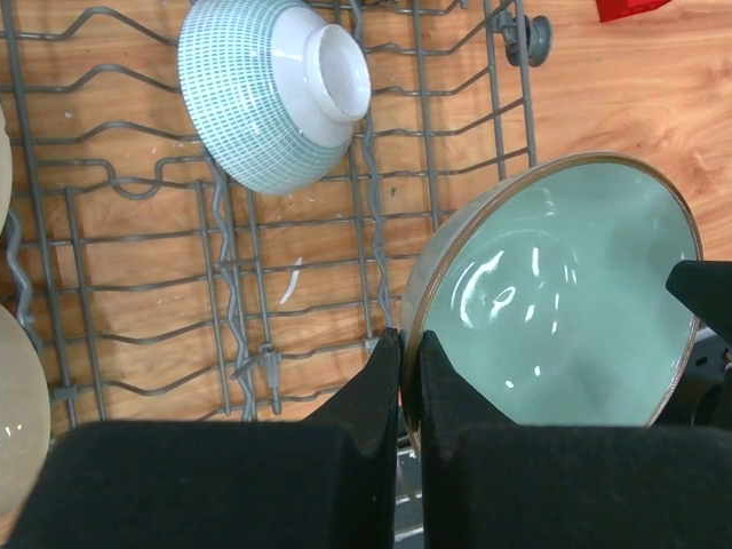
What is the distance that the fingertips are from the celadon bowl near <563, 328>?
about 7.1 centimetres
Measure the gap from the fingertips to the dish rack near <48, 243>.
about 25.2 centimetres
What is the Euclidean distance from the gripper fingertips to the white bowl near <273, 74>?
about 15.7 centimetres
